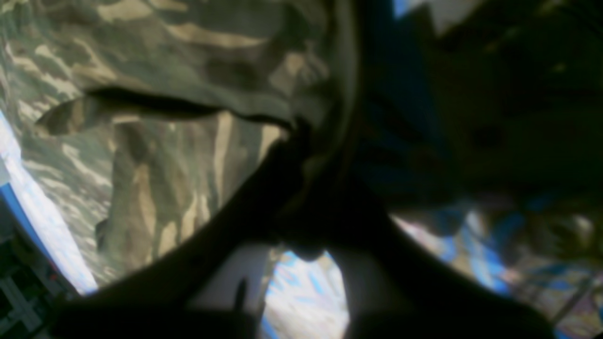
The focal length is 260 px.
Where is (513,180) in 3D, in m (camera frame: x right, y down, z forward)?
(0.070, 0.003, 0.085)

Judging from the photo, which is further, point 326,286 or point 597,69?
point 326,286

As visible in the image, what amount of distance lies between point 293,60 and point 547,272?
121 millimetres

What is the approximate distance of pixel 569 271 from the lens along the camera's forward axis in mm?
88

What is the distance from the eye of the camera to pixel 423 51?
81mm

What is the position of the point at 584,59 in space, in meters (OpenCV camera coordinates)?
(0.072, -0.028, 0.064)

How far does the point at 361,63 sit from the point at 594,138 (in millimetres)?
69

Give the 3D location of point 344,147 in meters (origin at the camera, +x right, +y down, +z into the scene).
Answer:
(0.016, -0.008, 0.094)

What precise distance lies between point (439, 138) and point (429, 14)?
0.129 ft

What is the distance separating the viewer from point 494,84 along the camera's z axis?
7.6cm

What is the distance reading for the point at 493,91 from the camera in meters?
0.08

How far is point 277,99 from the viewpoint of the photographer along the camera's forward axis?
0.11 m

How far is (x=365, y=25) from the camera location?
0.09 meters

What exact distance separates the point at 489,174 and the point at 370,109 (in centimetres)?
4.6

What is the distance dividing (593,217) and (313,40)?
0.11 m

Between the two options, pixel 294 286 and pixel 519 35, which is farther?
pixel 294 286

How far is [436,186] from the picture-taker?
0.322 ft

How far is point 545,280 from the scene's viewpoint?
0.306 feet

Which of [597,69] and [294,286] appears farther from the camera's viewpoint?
[294,286]

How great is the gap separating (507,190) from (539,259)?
0.03 meters

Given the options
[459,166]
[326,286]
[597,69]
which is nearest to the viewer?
[597,69]

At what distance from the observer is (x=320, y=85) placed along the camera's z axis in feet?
0.31

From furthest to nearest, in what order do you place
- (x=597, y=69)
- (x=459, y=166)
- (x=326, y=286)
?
(x=326, y=286) → (x=459, y=166) → (x=597, y=69)
